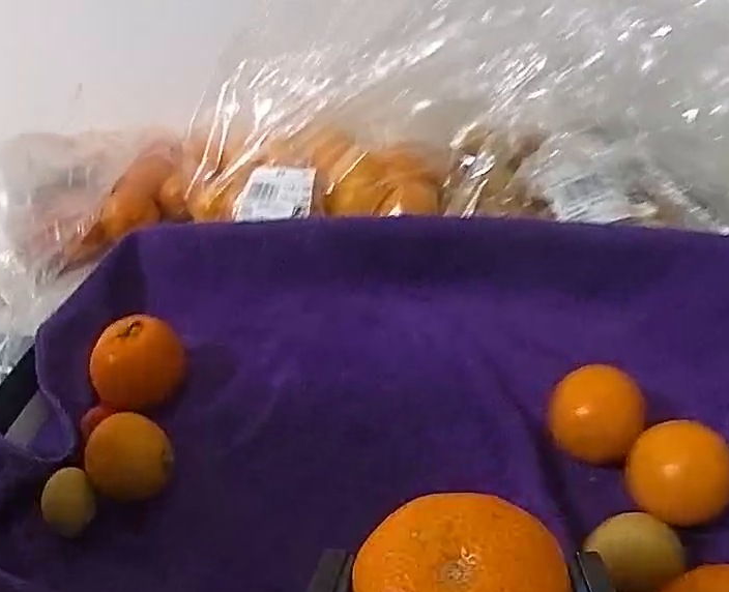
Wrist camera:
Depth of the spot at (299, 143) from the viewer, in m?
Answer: 0.393 m
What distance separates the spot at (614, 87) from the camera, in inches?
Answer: 12.3 in
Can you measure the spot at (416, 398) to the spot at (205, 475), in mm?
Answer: 86 mm
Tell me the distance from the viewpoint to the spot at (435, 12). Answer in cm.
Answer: 36.1 cm
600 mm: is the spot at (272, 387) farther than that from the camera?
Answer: No
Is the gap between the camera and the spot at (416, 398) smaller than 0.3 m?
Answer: Yes
